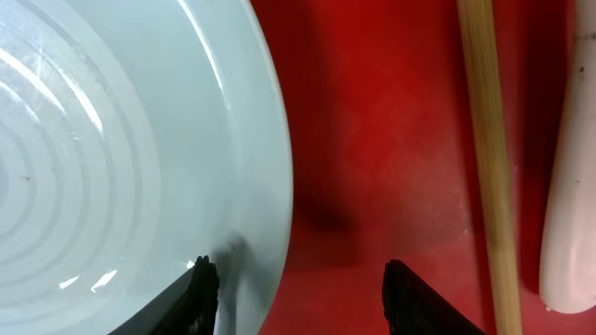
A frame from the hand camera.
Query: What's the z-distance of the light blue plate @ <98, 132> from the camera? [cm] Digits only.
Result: 8.7
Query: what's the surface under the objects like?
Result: A plain red surface
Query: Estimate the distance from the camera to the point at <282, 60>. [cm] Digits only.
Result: 8.6
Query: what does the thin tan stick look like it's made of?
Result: Wood, by the look of it
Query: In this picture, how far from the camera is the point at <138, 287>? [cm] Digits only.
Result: 10.3
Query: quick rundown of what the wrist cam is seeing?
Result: A pale round dish with ridged rings is on the left, with a thin tan stick and a white rounded object on the right, all on a red surface, and two black gripper tips poke in at the bottom.
